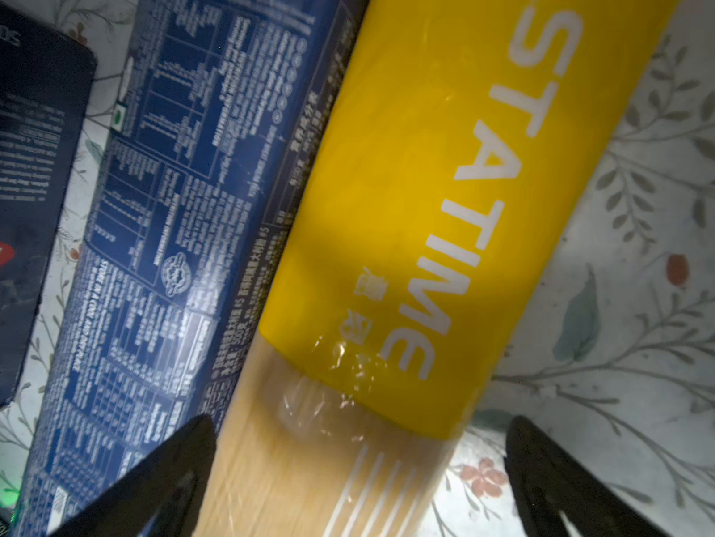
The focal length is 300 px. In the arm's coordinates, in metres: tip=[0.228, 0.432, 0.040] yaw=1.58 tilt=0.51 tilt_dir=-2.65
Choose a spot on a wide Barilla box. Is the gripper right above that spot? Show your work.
Wide Barilla box: at (19, 71)
Spot straight below the gripper: (364, 435)
Gap right in the image ≈ -0.145 m
Gap up in the image ≈ 0.121 m
Image right, in the arm's axes = (cos(yaw), sin(yaw)) = (cos(1.58), sin(1.58)) = (-0.009, 1.000)
Image up, in the arm's axes = (-sin(yaw), cos(yaw)) = (-1.000, -0.009)
Move = gap right * image right + gap up * image up = -0.145 * (-0.009, 1.000) + 0.121 * (-1.000, -0.009) = (-0.120, -0.146) m
New position = tip + move = (0.228, 0.432) + (-0.120, -0.146) = (0.108, 0.286) m
Distance to move = sqrt((-0.120)^2 + (-0.146)^2) = 0.189 m
Lined up (within 0.02 m)? 0.189 >= 0.02, so no
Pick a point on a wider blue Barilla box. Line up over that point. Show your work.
Wider blue Barilla box: at (237, 68)
Spot straight below the gripper: (364, 435)
Gap right in the image ≈ -0.038 m
Gap up in the image ≈ 0.105 m
Image right, in the arm's axes = (cos(yaw), sin(yaw)) = (cos(1.58), sin(1.58)) = (-0.009, 1.000)
Image up, in the arm's axes = (-sin(yaw), cos(yaw)) = (-1.000, -0.009)
Move = gap right * image right + gap up * image up = -0.038 * (-0.009, 1.000) + 0.105 * (-1.000, -0.009) = (-0.105, -0.039) m
New position = tip + move = (0.228, 0.432) + (-0.105, -0.039) = (0.123, 0.393) m
Distance to move = sqrt((-0.105)^2 + (-0.039)^2) = 0.112 m
Lined up already (within 0.02 m)? 0.112 >= 0.02, so no
